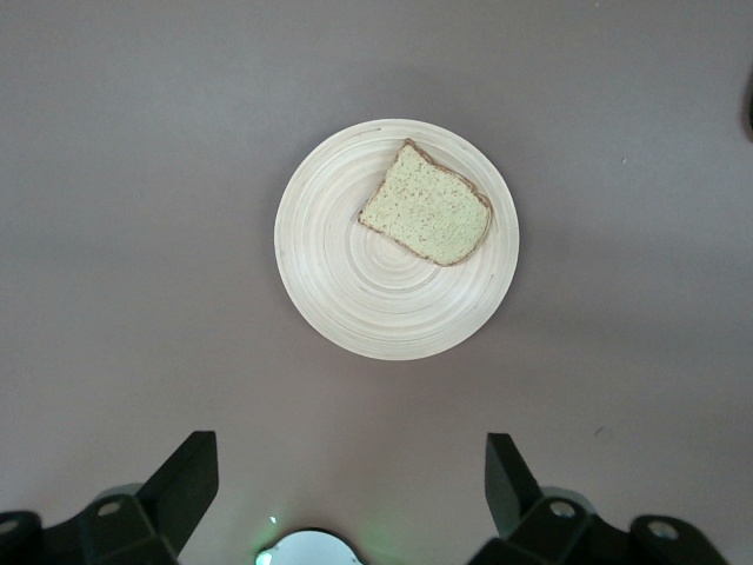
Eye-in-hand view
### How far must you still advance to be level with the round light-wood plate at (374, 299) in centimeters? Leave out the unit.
45

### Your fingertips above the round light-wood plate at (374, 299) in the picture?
no

